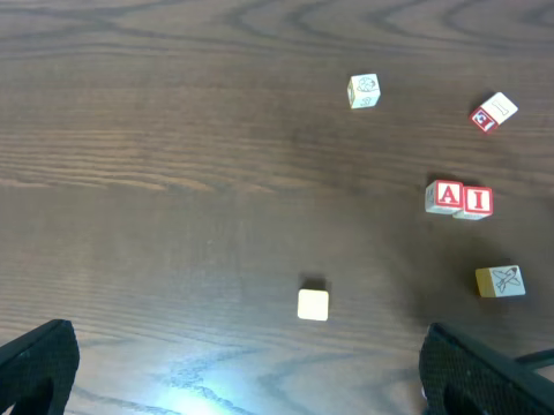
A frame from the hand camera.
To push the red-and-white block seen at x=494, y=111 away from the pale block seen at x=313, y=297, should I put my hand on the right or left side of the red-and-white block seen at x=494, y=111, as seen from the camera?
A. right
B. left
B
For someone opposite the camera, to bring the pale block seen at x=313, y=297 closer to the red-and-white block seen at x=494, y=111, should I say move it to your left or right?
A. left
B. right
A
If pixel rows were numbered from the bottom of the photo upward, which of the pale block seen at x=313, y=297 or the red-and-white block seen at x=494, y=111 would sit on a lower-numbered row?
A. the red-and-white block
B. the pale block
B
